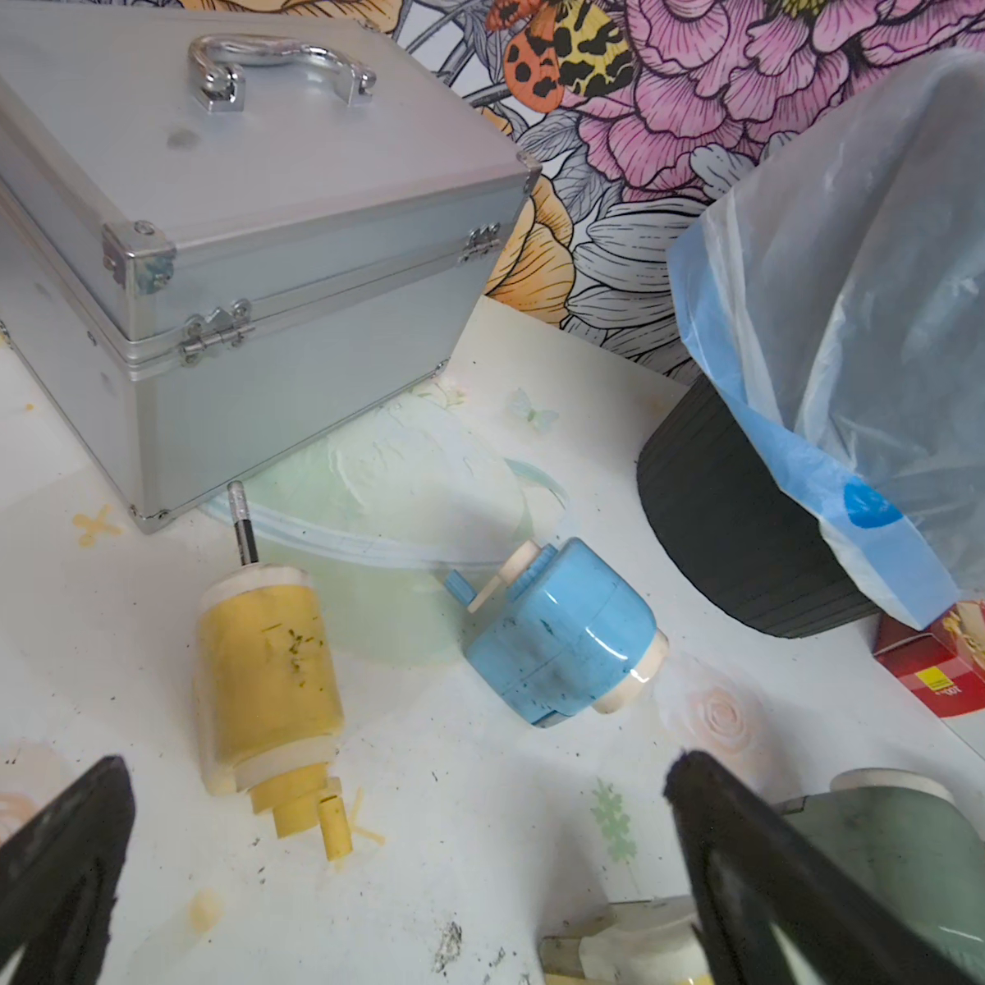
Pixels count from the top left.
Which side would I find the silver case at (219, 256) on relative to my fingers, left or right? Easy: left.
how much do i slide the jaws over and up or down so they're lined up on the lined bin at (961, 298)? 23.4 cm to the right and 4.5 cm up in the end effector's frame.
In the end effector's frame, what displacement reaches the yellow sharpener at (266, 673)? The hand-frame displacement from the fingertips to the yellow sharpener at (266, 673) is 4.9 cm to the left, 5.3 cm down and 7.8 cm forward.
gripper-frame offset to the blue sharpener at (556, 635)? In the end effector's own frame, reaching the blue sharpener at (556, 635) takes a move of 6.8 cm to the right, 8.9 cm down and 13.5 cm forward.
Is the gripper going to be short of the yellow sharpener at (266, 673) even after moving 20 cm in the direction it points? Nope
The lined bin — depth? Roughly 23.4 cm.
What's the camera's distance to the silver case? Roughly 19.5 cm from the viewpoint.
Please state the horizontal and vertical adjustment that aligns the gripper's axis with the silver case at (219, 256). To center the silver case at (219, 256) on the tool axis, the gripper moves 6.7 cm to the left and 6.5 cm up.
